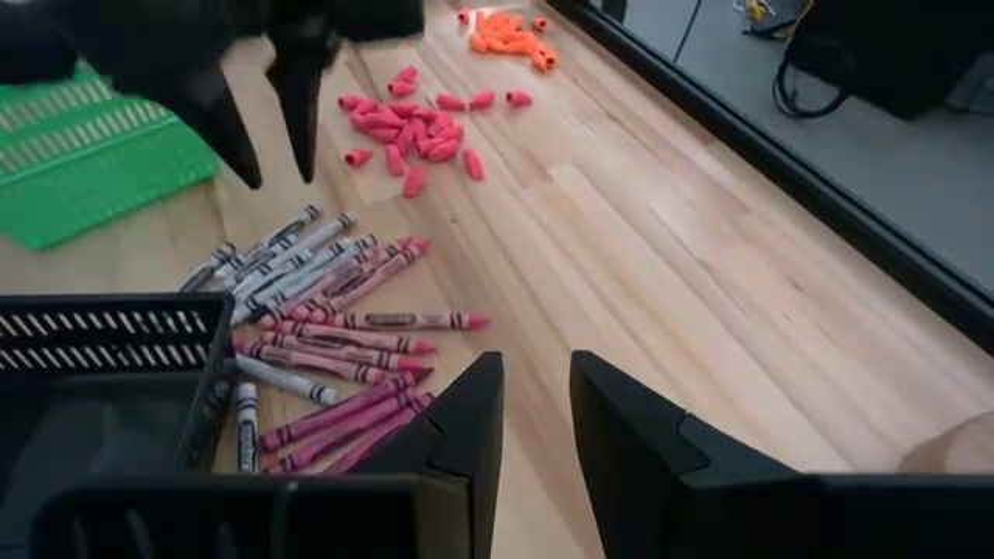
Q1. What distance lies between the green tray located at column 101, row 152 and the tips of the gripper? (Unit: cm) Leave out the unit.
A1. 33.1

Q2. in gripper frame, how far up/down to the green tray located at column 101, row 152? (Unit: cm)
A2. 2.4 up

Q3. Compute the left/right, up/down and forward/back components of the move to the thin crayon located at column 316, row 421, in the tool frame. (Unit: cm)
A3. 10.0 left; 9.6 down; 11.4 forward

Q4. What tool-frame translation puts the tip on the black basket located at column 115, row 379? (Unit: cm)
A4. 21.2 left; 8.5 down; 13.3 forward

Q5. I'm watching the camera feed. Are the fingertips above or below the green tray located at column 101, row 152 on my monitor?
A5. below

